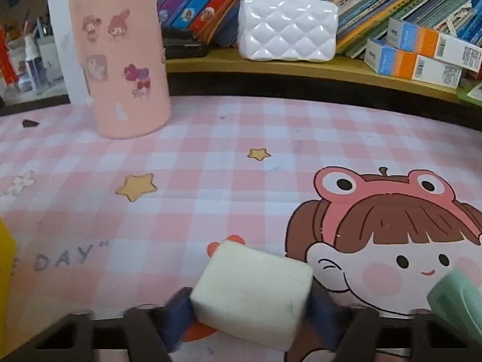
Width-wise, the white block at [252, 297] comes in at 5.0 centimetres.
The distance between the camera and the mat at [211, 151] comes out to 26.9 centimetres.
Between the white block at [252, 297] and the white quilted handbag at [286, 33], the one closer to the camera is the white block.
Going straight from the white block at [252, 297] to the mat at [211, 151] covers 17.3 centimetres.
